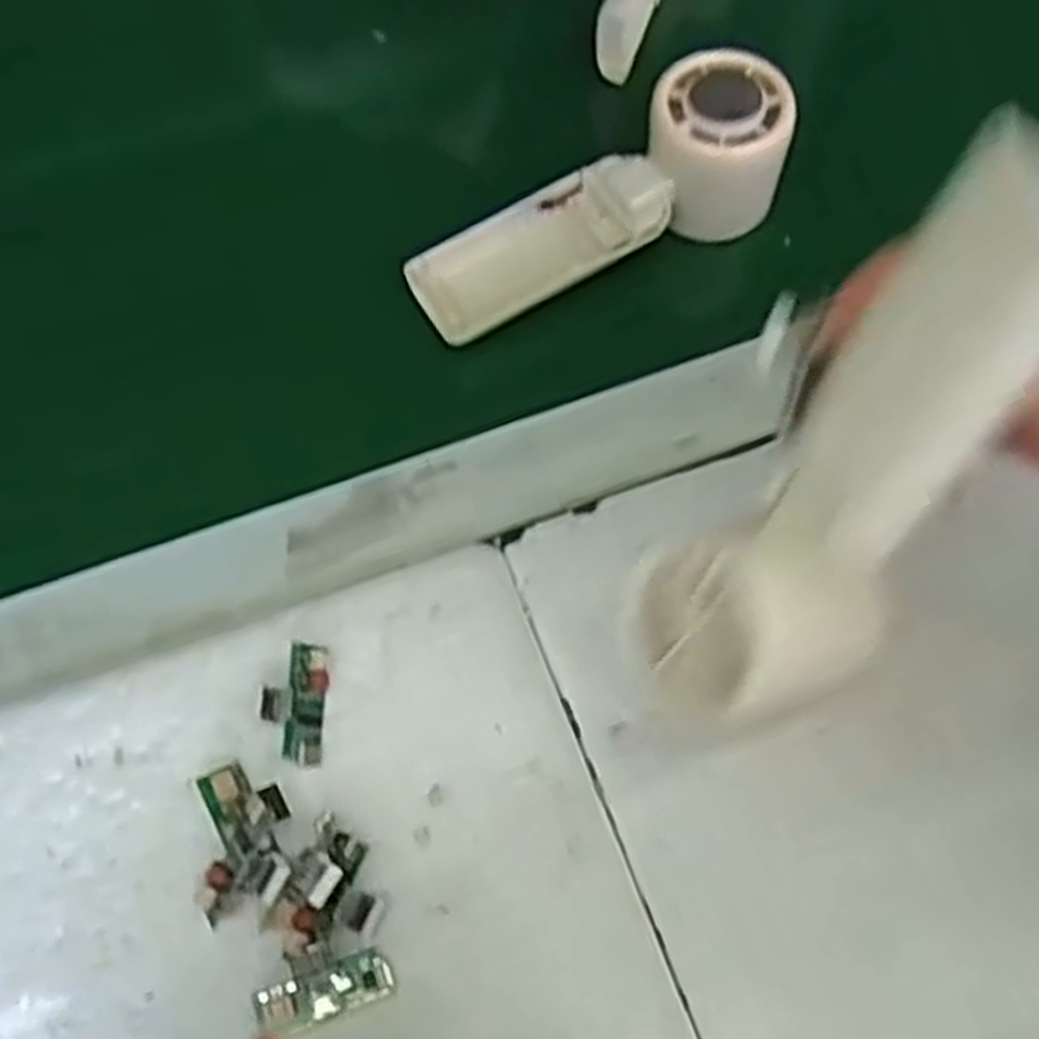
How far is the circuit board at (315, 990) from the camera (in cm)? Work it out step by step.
Edge pixels: (256, 1019), (391, 964)
Actual size ≈ 4.3 cm
Size in pixels = √((391 − 256)² + (1019 − 964)²) = 146 px
Focal length ≈ 1060 px
Depth = focal length × actual size ÷ size in pixels = 1060 × 4.3 ÷ 146 = 31.2 cm
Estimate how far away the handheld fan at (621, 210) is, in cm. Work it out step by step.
Edge pixels: (446, 343), (792, 89)
Actual size ≈ 17.4 cm
Size in pixels = √((792 − 446)² + (343 − 89)²) = 429 px
Depth = focal length × actual size ÷ size in pixels = 1060 × 17.4 ÷ 429 = 43.0 cm
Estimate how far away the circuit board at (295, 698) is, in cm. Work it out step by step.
Edge pixels: (301, 642), (289, 761)
Actual size ≈ 3.9 cm
Size in pixels = √((301 − 289)² + (761 − 642)²) = 120 px
Depth = focal length × actual size ÷ size in pixels = 1060 × 3.9 ÷ 120 = 34.5 cm
